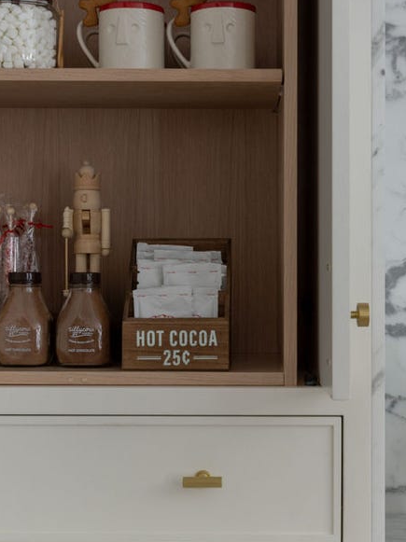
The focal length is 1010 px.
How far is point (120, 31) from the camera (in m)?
1.465
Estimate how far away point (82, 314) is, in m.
1.452
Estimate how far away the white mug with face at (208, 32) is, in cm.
145.6
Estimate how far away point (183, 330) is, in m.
1.420
